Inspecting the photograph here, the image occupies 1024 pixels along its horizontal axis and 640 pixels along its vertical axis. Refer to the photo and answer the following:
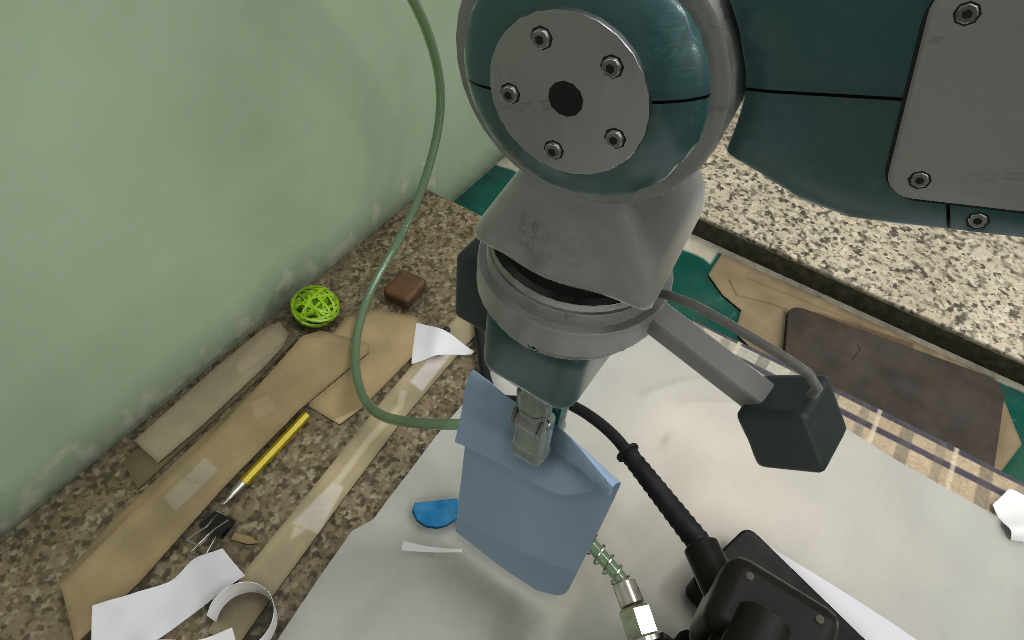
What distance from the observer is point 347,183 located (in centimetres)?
65.9

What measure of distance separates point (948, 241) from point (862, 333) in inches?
7.93

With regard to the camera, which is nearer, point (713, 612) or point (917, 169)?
point (917, 169)

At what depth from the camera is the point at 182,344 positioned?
56.9 cm

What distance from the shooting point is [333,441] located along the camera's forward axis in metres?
0.57

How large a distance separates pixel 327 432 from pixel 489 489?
0.21m

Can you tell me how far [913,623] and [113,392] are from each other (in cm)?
62.3

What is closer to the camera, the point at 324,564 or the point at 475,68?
the point at 475,68

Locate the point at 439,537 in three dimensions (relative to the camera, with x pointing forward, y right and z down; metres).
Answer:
(0.518, -0.054, 0.163)

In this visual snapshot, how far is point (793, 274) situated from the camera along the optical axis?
809 mm

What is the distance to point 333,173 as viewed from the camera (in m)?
0.63

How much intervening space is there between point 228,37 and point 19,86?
0.455ft

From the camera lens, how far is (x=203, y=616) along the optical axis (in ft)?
1.55

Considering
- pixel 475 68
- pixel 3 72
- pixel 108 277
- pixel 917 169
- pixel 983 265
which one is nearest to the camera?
pixel 917 169

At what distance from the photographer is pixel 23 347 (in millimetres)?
445

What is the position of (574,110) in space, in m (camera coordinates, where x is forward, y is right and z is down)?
(0.160, 0.014, -0.049)

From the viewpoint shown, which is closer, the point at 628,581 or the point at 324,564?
the point at 628,581

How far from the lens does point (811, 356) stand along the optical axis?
726 millimetres

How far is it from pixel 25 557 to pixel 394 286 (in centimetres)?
35.3

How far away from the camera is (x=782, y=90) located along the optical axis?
146 mm

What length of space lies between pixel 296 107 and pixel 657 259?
44.2 cm

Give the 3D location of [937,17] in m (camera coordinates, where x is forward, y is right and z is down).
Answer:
(0.124, 0.077, -0.054)

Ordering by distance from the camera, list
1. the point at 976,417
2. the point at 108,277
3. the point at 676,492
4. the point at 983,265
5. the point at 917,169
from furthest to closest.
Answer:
1. the point at 983,265
2. the point at 976,417
3. the point at 676,492
4. the point at 108,277
5. the point at 917,169
